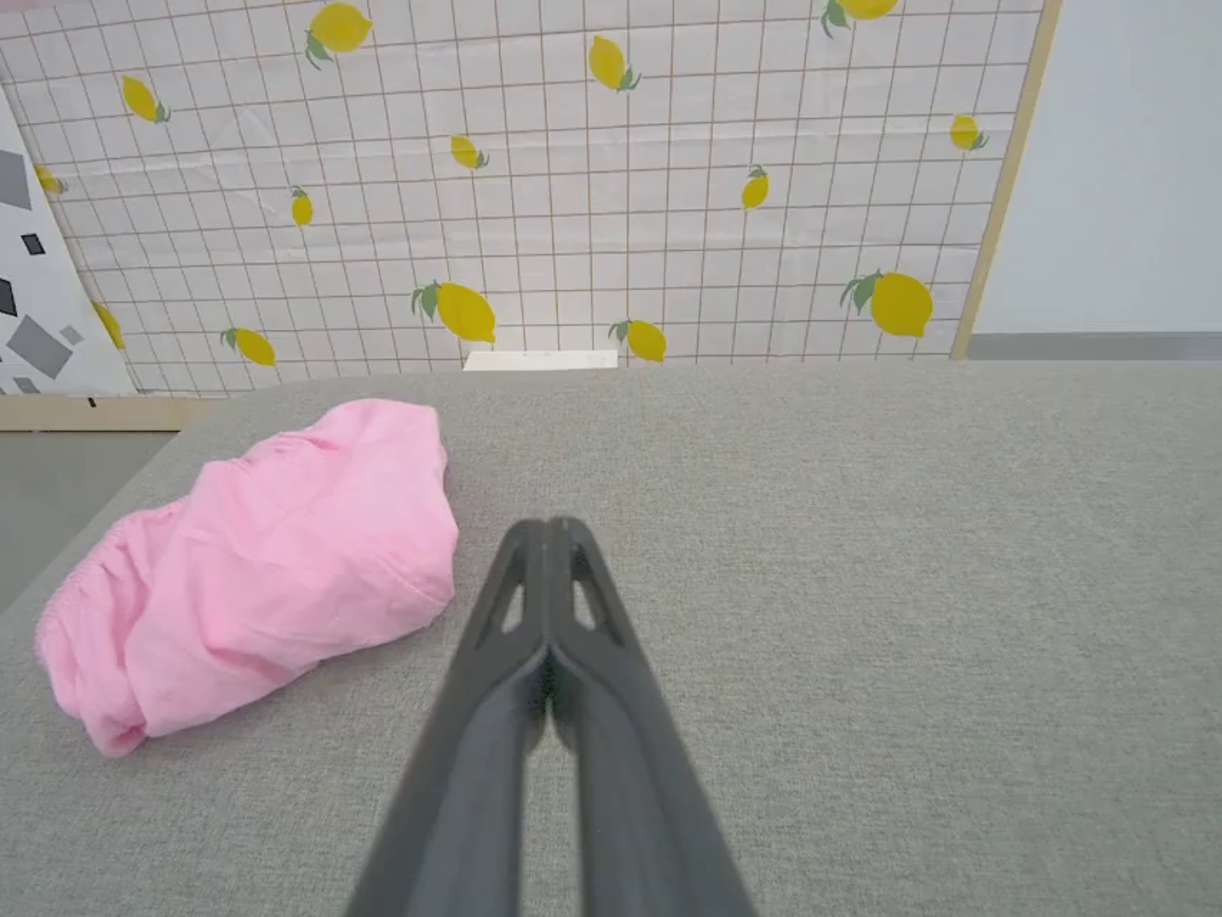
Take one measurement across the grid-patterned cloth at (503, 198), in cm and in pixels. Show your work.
Physical size ≈ 123.3 cm
Edge pixels: (53, 198), (993, 198)
Apparent size = 993 - 53 = 940 px
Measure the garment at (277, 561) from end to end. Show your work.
Physical size ≈ 15.3 cm
Edge pixels: (44, 665), (441, 489)
Apparent size = √((441 - 44)² + (665 - 489)²) = 434 px
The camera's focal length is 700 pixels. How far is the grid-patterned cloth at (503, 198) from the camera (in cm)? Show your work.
Depth = focal length × physical size / apparent size = 700 × 123.3 / 940 = 91.8 cm
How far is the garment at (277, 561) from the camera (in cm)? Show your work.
Depth = focal length × physical size / apparent size = 700 × 15.3 / 434 = 24.7 cm
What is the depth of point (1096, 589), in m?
0.279
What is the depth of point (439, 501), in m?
0.273
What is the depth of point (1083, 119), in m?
0.911
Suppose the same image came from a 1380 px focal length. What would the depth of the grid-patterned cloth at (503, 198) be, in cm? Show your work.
Depth = focal length × physical size / apparent size = 1380 × 123.3 / 940 = 181.0 cm
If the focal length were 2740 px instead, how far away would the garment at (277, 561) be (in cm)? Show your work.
Depth = focal length × physical size / apparent size = 2740 × 15.3 / 434 = 96.6 cm
